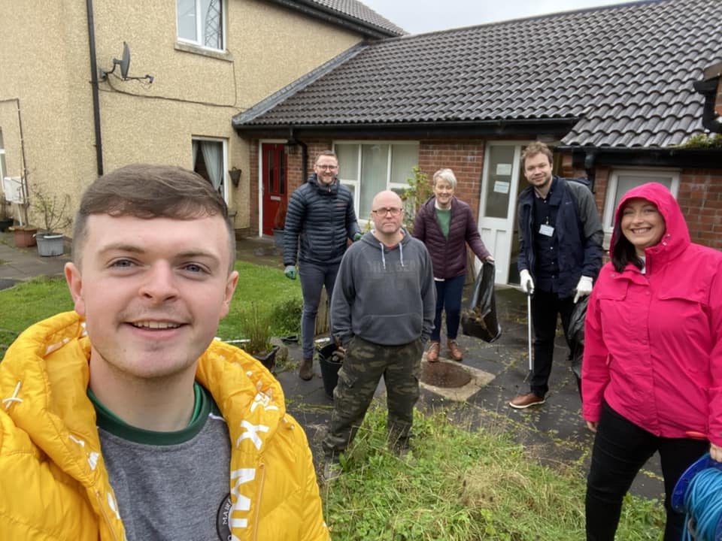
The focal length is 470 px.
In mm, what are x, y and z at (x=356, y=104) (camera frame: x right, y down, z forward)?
(-107, -3657, 10320)

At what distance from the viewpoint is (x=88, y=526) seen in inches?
35.8

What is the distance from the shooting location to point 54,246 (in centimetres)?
903

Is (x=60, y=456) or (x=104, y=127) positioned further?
(x=104, y=127)

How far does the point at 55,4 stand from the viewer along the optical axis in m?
8.48

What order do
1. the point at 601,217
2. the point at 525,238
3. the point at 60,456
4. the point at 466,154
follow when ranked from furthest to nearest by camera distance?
the point at 466,154
the point at 601,217
the point at 525,238
the point at 60,456

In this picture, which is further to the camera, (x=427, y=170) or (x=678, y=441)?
(x=427, y=170)

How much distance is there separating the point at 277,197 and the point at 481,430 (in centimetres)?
916

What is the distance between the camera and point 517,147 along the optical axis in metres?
7.77

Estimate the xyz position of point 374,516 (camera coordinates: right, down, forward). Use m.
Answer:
(0.08, 1.33, 2.54)

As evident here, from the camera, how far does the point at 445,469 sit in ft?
9.55

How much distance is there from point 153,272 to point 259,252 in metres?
9.44

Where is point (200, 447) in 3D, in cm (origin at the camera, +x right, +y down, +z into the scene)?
(-39, 43, 114)

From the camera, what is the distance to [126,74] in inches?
351

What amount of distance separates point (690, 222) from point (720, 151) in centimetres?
100

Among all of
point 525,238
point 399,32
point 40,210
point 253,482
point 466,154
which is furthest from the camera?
point 399,32

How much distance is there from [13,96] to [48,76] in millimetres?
2113

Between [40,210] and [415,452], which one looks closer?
[415,452]

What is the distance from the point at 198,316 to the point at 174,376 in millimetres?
158

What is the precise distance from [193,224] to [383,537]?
203 centimetres

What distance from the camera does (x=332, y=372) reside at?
393 centimetres

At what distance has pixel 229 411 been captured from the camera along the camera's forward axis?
4.10 feet

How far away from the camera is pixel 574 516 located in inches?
103
